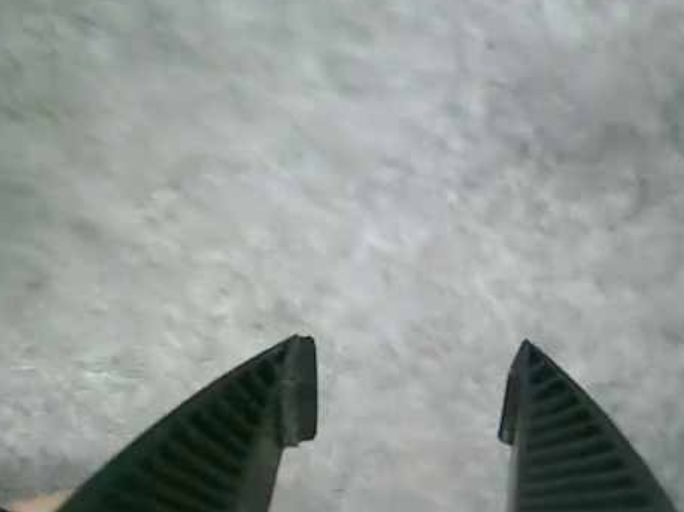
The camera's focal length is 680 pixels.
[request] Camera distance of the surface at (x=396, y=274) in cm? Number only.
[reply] 20.1
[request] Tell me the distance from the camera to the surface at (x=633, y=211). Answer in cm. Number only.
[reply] 18.4
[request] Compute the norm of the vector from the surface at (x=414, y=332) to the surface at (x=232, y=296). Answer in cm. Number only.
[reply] 5.7
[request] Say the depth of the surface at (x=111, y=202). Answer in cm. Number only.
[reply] 19.5
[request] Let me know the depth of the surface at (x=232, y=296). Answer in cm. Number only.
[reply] 20.9
